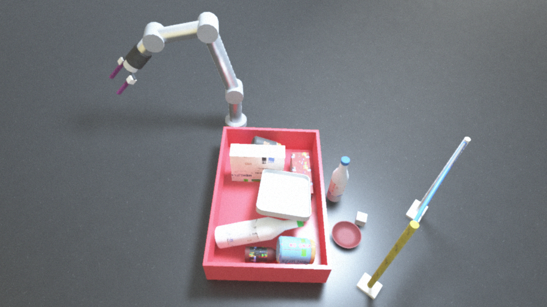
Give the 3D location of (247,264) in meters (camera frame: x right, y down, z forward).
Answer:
(-0.080, 0.345, 1.061)

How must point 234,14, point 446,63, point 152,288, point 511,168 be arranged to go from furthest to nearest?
point 234,14
point 446,63
point 511,168
point 152,288

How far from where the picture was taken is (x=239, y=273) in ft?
3.617

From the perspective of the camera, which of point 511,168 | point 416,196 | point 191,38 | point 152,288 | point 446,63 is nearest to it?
point 152,288

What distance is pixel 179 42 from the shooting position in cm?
203.8

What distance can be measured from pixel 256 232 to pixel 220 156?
0.353 metres

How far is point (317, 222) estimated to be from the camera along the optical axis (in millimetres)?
1298

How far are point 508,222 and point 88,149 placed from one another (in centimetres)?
174.9

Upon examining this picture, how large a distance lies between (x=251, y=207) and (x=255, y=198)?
0.045 meters

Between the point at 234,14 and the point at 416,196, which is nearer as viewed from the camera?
the point at 416,196

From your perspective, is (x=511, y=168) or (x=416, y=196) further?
(x=511, y=168)

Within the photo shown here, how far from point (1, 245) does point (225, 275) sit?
0.800m

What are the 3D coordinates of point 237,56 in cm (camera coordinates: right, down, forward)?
(-20.6, -56.1, 197.4)

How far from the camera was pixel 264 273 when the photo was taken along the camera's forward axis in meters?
1.099

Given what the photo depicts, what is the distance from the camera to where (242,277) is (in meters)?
1.127

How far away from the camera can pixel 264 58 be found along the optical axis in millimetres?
1969

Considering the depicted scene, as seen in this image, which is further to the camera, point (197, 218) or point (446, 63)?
point (446, 63)

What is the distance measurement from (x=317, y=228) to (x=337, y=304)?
0.906 ft

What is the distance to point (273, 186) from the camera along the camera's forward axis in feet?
4.114

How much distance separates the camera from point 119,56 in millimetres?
1928

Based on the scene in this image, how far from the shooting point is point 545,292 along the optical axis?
45.81 inches

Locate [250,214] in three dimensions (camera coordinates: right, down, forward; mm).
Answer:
(-88, 232, 1309)

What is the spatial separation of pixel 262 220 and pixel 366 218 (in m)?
0.408
